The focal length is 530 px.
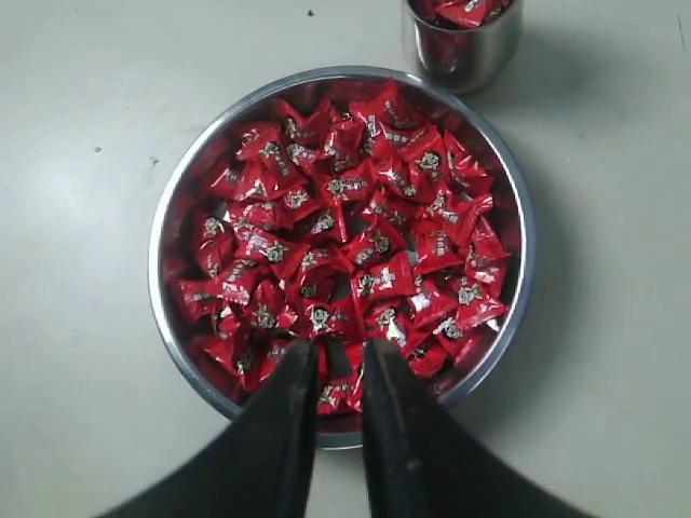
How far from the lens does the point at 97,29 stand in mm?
448

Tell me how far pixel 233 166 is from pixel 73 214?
13.6cm

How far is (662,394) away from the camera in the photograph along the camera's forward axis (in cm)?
29.5

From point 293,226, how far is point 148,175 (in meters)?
0.134

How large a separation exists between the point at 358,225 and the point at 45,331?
23.6cm

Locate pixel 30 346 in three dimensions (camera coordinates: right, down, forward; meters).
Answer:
(-0.222, 0.078, 0.381)

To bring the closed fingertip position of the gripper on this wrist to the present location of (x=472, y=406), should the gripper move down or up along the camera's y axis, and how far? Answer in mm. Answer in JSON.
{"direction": "down", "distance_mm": 67}

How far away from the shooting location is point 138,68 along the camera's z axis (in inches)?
16.87

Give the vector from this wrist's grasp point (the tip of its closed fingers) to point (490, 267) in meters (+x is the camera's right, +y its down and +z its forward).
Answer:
(0.084, -0.015, 0.182)

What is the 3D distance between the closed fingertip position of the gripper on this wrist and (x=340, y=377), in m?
0.211

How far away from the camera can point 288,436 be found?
7.8cm

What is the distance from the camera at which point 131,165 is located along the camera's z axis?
1.328 feet

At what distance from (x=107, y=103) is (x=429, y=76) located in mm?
256

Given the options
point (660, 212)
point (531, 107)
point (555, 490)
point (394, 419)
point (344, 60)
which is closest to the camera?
point (394, 419)

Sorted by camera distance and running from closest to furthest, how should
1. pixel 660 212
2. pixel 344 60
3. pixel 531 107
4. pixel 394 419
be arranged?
1. pixel 394 419
2. pixel 660 212
3. pixel 531 107
4. pixel 344 60

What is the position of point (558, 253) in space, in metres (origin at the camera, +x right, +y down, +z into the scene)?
(0.131, 0.010, 0.325)

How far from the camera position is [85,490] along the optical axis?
34.6 cm

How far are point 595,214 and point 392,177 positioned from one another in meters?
0.125

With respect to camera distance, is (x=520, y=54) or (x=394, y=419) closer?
(x=394, y=419)

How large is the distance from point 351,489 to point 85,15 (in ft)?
1.399

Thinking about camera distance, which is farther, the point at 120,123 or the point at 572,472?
the point at 120,123

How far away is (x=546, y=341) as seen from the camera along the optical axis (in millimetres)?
313

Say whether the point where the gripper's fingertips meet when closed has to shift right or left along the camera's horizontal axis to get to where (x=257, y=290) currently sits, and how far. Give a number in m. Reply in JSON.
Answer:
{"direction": "left", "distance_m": 0.051}

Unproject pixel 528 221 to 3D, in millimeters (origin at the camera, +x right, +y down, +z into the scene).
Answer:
(103, -8, 297)

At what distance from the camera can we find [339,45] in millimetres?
396

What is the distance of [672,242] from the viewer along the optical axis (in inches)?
12.37

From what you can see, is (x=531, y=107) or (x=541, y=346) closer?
(x=541, y=346)
